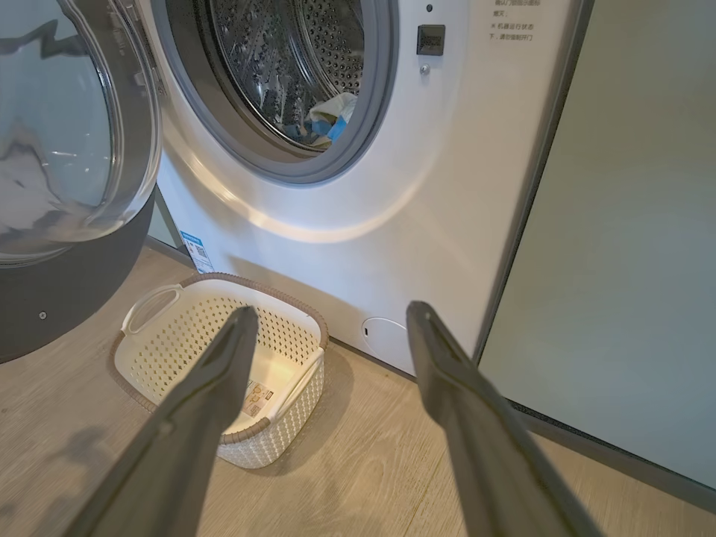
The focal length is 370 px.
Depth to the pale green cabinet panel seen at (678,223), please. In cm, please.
26.7
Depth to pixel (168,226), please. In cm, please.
72.9
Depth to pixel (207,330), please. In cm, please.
64.5
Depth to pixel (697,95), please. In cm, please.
21.9
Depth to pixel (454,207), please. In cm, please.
35.1
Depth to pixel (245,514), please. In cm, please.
46.2
